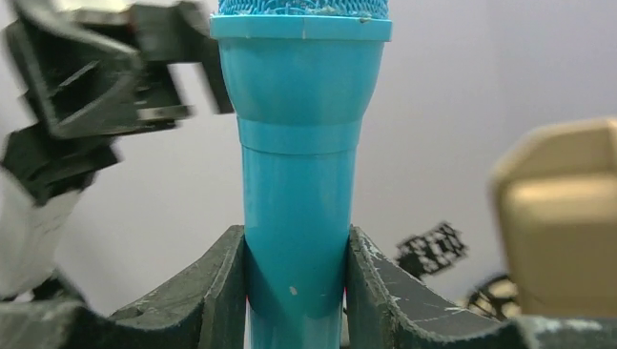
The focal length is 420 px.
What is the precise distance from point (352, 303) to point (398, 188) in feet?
2.466

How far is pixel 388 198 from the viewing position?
2.786 ft

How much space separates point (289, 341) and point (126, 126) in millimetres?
210

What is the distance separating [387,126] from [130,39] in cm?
59.8

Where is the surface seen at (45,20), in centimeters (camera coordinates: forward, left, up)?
(24.2, 15.6, 9.1)

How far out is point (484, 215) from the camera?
0.921 meters

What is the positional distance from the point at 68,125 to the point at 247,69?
192 millimetres

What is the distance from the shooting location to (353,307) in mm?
121

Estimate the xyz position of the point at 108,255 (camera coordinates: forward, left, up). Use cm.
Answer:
(70.4, 34.7, -14.0)

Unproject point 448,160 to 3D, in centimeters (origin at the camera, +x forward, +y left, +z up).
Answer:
(88.2, -29.6, 2.9)

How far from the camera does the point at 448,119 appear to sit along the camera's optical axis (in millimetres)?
873

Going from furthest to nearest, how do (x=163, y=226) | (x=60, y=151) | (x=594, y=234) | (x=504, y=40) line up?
(x=504, y=40) > (x=163, y=226) > (x=60, y=151) > (x=594, y=234)

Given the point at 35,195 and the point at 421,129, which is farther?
the point at 421,129

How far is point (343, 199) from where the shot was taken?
11.8 centimetres

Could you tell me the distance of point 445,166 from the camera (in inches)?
34.72

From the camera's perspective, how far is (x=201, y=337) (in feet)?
0.237

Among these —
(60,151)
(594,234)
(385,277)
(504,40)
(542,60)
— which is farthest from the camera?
(504,40)

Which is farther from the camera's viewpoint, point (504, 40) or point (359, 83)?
point (504, 40)

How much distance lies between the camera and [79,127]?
0.248 m

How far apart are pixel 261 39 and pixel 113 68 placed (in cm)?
16.0

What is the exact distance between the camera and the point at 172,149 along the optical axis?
2.356ft

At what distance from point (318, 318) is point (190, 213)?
65.1 centimetres

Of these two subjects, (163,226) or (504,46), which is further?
(504,46)
